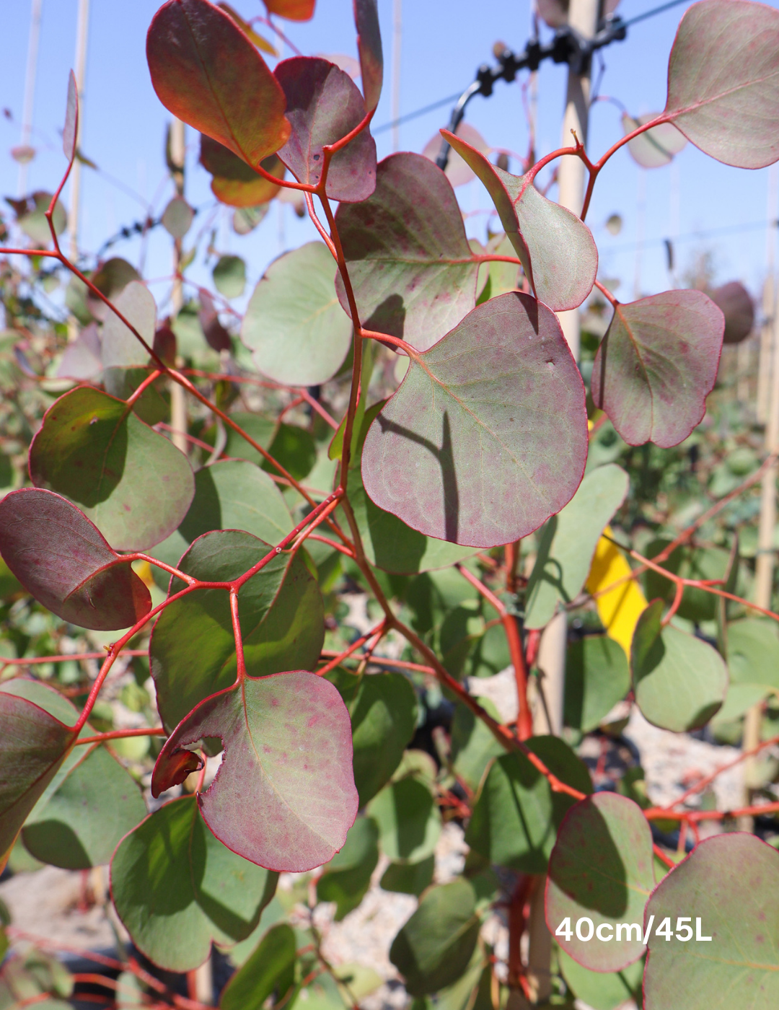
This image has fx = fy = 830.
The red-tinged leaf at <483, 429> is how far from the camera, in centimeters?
Roughly 21.5 cm from the viewpoint.

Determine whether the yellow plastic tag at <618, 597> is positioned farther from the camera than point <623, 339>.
yep

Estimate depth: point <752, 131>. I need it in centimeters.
It's roughly 24.0 cm from the lens.

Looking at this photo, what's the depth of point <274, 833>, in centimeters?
I'd estimate 20.4 cm.

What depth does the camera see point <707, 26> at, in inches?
It's about 9.4 in away.

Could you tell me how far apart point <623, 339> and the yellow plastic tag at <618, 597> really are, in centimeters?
About 19.8 cm.

